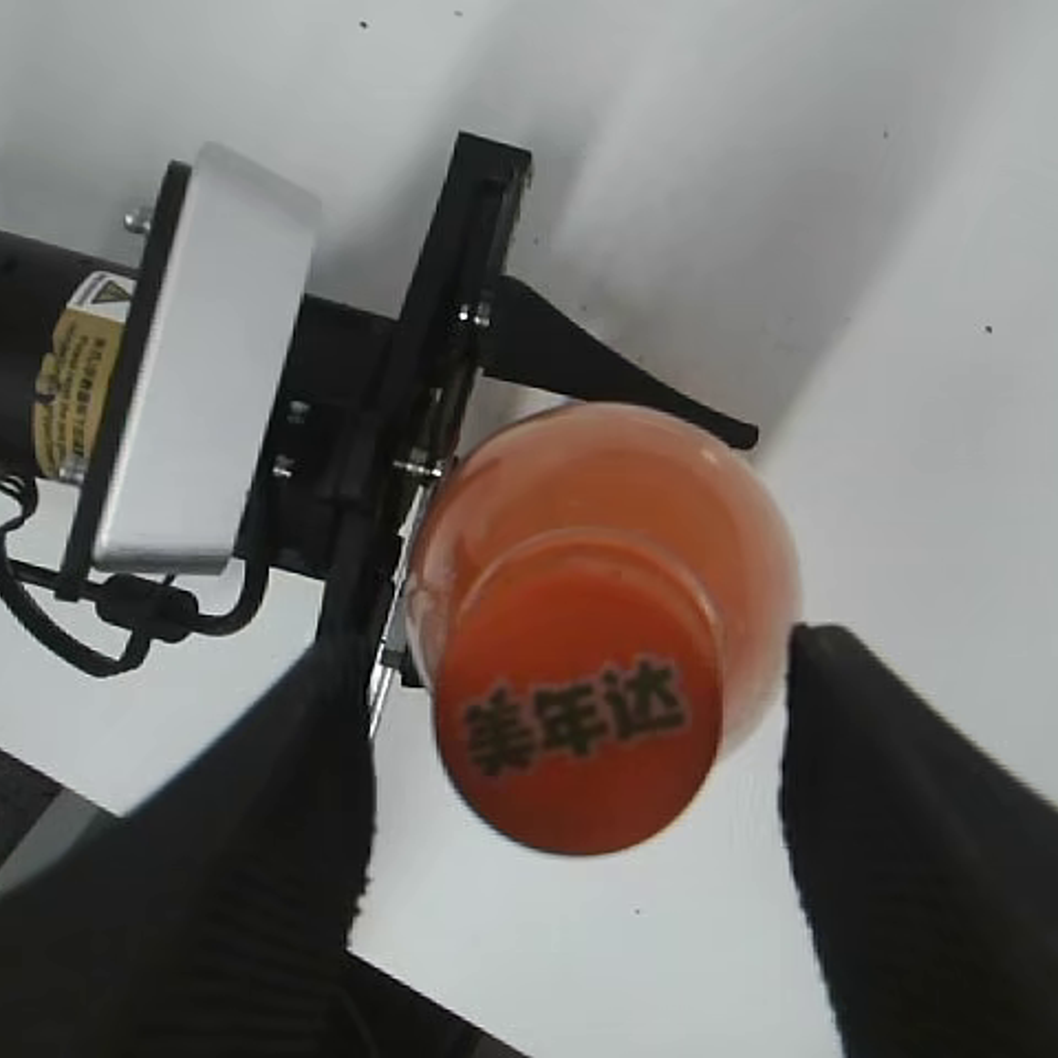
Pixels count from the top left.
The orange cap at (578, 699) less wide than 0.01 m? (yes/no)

No

